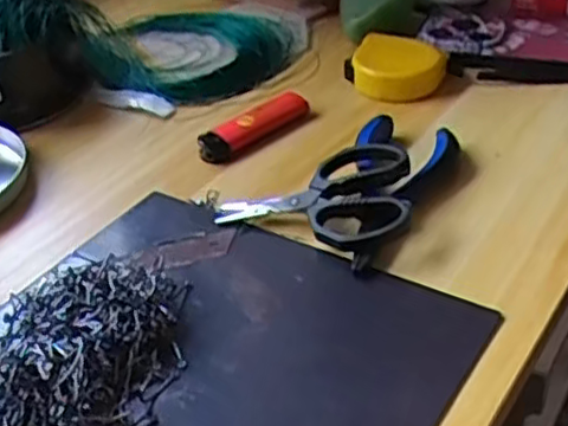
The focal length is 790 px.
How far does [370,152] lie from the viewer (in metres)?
0.415

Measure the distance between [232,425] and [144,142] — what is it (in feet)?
0.736

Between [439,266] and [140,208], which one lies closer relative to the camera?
[439,266]

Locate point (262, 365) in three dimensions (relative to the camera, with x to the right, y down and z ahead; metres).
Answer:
(-0.009, 0.063, 0.324)

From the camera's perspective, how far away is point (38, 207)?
438 millimetres

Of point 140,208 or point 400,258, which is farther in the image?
point 140,208

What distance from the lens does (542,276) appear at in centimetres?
36.0

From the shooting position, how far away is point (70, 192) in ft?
1.454

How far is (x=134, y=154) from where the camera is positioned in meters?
0.469

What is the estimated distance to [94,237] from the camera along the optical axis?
404mm

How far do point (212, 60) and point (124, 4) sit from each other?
239 mm

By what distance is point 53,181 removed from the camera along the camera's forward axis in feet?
1.488

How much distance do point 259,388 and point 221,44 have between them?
0.324m

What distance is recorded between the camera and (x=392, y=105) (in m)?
0.489

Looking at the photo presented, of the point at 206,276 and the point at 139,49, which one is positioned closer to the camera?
the point at 206,276

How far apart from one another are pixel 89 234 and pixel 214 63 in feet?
0.627

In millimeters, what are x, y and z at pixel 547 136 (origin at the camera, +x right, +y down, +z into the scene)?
(155, -45, 457)

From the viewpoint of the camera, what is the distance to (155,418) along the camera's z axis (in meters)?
0.307

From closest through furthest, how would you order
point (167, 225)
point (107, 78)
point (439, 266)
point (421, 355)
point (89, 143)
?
point (421, 355)
point (439, 266)
point (167, 225)
point (89, 143)
point (107, 78)

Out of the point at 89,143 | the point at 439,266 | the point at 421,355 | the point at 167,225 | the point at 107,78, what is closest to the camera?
the point at 421,355

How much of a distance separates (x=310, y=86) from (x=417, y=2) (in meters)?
0.120

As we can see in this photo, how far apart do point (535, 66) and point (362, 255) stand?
0.217 metres

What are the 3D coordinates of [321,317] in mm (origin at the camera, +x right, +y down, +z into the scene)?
(16, 46, 343)
